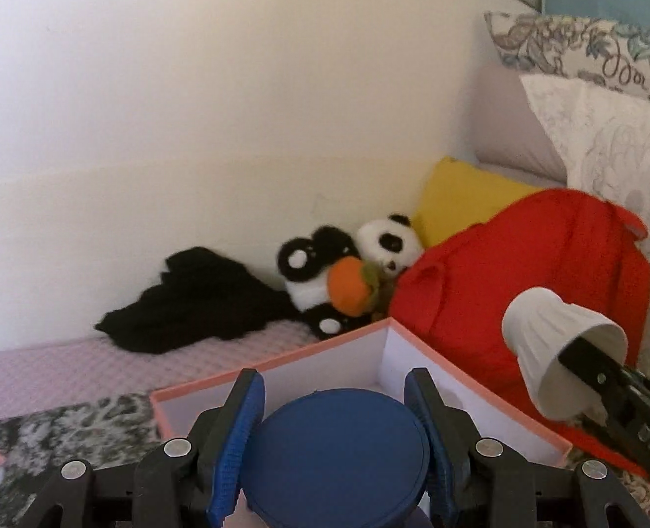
Query: How far away does the spot at pixel (415,421) sit from the point where this was shot? A rough figure will do.
Result: 8 cm
Query: Is it the case that the spot at pixel (471,277) lies farther from the camera than the spot at pixel (450,451)? Yes or no?
Result: yes
Query: Please give distance of the spot at pixel (489,335) from the spot at pixel (457,424). A rough figure will do.
Result: 42 cm
Query: What's the distance to the spot at pixel (250,502) from the camera position? A rough figure will do.
Result: 7 cm
Query: Range to the spot at pixel (489,335)? A rough figure will do.
Result: 43 cm
Query: How far is the spot at pixel (291,464) from me, looking through this camera? A rough figure will do.
Result: 8 cm
Query: How far is it from the spot at pixel (471,277) over to the spot at pixel (450,451)? A rough figure will do.
Result: 47 cm
Query: Please tell me the depth of the spot at pixel (457,424) as seen from the camera. A rough figure will do.
Result: 8 cm
